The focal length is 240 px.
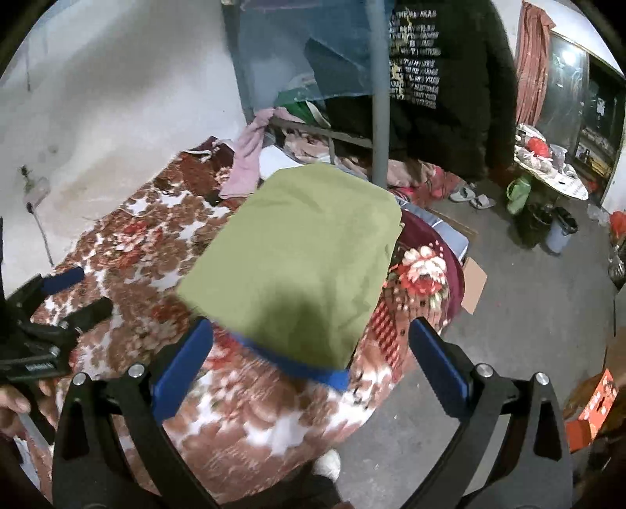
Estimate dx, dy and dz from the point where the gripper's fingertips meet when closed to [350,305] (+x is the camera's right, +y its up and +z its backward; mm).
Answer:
(43, -27, -155)

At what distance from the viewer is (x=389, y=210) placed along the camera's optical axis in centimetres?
38.2

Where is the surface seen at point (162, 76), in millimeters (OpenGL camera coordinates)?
(-660, 770, -677)

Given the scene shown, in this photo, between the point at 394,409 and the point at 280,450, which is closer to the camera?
the point at 280,450

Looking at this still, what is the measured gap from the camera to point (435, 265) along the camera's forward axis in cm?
50.1

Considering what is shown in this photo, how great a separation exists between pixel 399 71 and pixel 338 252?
506 millimetres

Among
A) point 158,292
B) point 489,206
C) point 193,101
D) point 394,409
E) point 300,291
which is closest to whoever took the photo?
point 300,291

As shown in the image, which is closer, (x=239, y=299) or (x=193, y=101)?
(x=239, y=299)

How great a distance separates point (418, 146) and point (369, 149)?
151 mm

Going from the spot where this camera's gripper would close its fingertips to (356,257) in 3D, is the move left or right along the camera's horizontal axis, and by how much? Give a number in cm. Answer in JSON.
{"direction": "right", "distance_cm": 5.6}

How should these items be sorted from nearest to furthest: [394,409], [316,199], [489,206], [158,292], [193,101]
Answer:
[316,199] → [158,292] → [394,409] → [193,101] → [489,206]

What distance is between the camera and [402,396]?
2.489 feet

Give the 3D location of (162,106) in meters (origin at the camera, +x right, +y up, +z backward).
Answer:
(-0.676, 0.658, -0.771)

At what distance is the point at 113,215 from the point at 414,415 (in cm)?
152.5

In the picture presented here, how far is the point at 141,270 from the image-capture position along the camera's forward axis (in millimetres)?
680

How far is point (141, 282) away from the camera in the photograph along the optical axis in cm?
63.9

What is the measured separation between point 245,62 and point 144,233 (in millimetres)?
895

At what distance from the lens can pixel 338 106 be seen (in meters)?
0.65

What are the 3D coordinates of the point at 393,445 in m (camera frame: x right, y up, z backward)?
(0.287, -0.695, -0.629)

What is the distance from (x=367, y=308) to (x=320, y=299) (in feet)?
0.19

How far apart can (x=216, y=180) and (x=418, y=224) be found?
821mm

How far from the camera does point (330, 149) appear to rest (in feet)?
2.49

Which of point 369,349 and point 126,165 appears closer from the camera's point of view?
point 369,349

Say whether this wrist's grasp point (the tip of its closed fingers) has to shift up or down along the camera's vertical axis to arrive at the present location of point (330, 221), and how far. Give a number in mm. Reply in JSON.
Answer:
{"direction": "up", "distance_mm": 87}

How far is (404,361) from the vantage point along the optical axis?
43.9 centimetres

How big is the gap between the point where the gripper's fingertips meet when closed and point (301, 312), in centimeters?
16.3

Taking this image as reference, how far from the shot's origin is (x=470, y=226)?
1428 millimetres
